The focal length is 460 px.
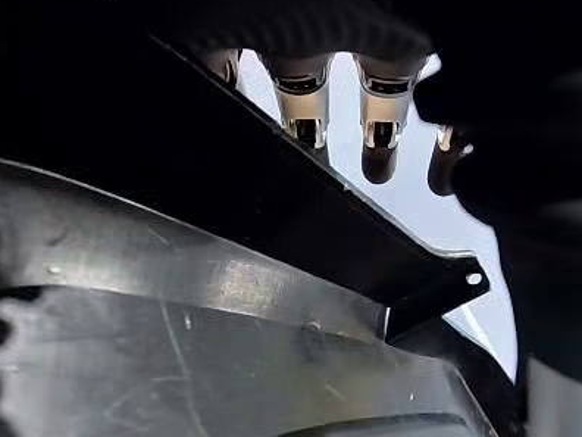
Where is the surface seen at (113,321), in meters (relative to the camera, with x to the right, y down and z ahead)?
(-0.046, 0.027, 0.121)

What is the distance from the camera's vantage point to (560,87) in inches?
1.97

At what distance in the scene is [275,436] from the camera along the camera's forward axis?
4.94 inches

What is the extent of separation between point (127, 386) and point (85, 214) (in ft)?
0.159

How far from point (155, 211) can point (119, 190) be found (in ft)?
0.038

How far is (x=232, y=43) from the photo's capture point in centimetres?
9.0

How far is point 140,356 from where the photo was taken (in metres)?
0.118

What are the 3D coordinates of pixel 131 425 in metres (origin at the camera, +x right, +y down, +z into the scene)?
(-0.036, 0.048, 0.104)

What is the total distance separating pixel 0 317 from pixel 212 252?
0.207ft

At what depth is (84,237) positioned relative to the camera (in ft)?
0.425

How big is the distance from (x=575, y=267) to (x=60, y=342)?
0.350 ft

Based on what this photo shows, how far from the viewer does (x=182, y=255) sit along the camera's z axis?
0.148 m

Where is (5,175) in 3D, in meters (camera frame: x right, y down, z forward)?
(-0.069, -0.009, 0.122)

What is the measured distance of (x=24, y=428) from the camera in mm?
91

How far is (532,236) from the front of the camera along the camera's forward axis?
5.9 centimetres

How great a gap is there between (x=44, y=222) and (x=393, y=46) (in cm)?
9.5

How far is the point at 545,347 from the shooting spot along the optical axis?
2.54 inches

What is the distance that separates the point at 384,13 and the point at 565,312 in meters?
0.049
